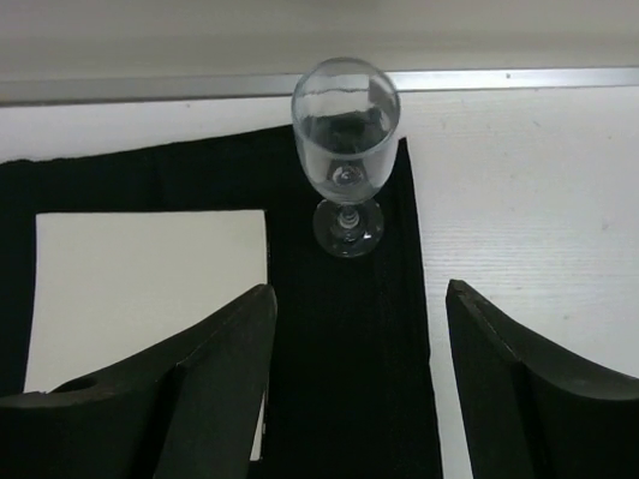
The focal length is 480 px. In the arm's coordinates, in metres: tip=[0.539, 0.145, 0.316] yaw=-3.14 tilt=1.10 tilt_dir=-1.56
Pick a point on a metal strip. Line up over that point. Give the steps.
Metal strip: at (420, 81)
Spot straight below the gripper: (377, 322)
Error right in the image ≈ 0.044 m
Error up in the image ≈ 0.231 m
Image right, in the arm's axes = (cos(yaw), sin(yaw)) = (cos(-3.14), sin(-3.14)) = (-1.000, -0.002)
Image up, in the arm's axes = (-sin(yaw), cos(yaw)) = (0.002, -1.000)
Move = error right × image right + error up × image up = 0.044 × (-1.000, -0.002) + 0.231 × (0.002, -1.000) = (-0.044, -0.231) m
Goal = tip + move = (0.539, 0.145) + (-0.044, -0.231) = (0.495, -0.086) m
Distance to move = √((-0.044)² + (-0.231)²) = 0.235 m
Lined up before moving (within 0.02 m)? 0.235 ≥ 0.02, so no
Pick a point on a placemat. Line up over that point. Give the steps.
Placemat: at (352, 437)
Spot straight below the gripper: (377, 322)
Error right in the image ≈ -0.022 m
Error up in the image ≈ -0.095 m
Image right, in the arm's axes = (cos(yaw), sin(yaw)) = (cos(-3.14), sin(-3.14)) = (-1.000, -0.002)
Image up, in the arm's axes = (-sin(yaw), cos(yaw)) = (0.002, -1.000)
Move = error right × image right + error up × image up = -0.022 × (-1.000, -0.002) + (-0.095) × (0.002, -1.000) = (0.022, 0.095) m
Goal = tip + move = (0.539, 0.145) + (0.022, 0.095) = (0.561, 0.240) m
Distance to move = √(0.022² + 0.095²) = 0.098 m
Lined up before moving (within 0.02 m)? 0.098 ≥ 0.02, so no
